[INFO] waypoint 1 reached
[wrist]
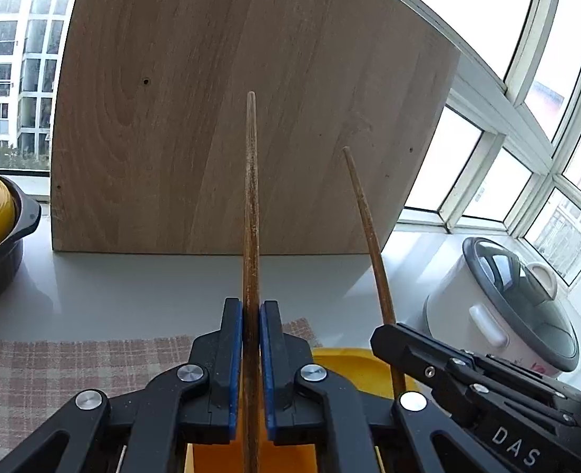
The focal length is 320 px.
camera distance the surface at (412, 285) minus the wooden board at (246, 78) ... 26.3 cm
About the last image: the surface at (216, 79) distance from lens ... 30.4 cm
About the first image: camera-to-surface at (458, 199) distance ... 86.9 cm
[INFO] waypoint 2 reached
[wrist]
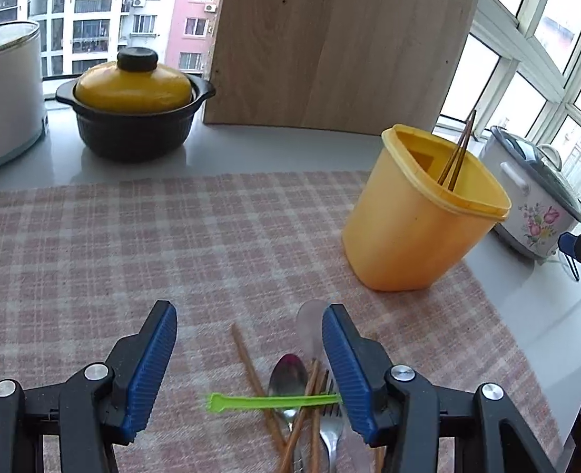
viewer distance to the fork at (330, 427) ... 22.3 cm
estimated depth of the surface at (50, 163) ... 30.4 cm
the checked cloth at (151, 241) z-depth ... 28.6 cm
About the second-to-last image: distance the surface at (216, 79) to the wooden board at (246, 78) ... 3.3 cm
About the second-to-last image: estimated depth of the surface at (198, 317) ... 33.7 cm
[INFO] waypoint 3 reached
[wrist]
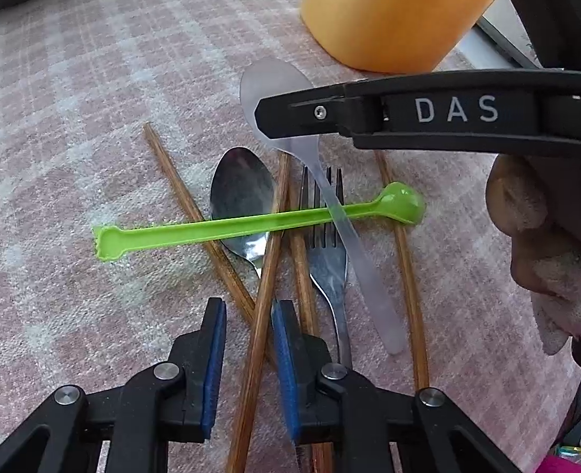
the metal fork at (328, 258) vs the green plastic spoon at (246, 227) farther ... The metal fork
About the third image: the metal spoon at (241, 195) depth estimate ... 14.3 cm
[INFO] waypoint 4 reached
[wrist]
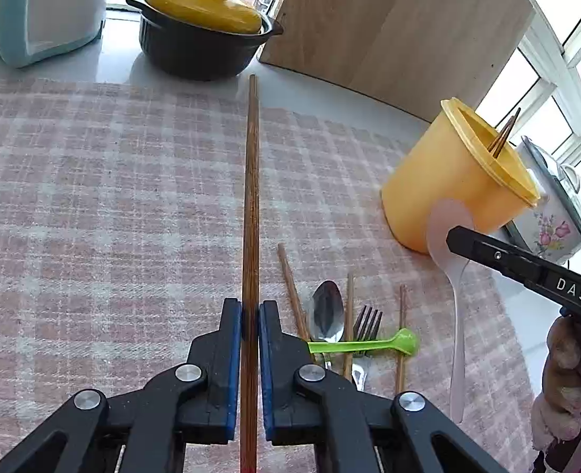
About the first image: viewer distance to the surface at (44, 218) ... 33.8 cm
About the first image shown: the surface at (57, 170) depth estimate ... 26.9 cm
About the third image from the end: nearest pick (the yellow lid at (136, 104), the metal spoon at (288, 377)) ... The metal spoon
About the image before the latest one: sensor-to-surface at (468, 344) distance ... 16.4 cm
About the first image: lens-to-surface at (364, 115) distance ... 42.2 cm
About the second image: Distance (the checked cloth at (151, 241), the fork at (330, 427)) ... 22.8 cm
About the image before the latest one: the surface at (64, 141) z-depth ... 13.5 cm
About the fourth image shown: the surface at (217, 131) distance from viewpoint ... 30.6 cm
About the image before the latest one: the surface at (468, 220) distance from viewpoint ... 19.6 cm
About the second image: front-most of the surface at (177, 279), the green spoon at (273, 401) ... The green spoon at (273, 401)
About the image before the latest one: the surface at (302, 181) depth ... 15.7 cm
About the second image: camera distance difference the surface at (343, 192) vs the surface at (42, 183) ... 16.1 cm
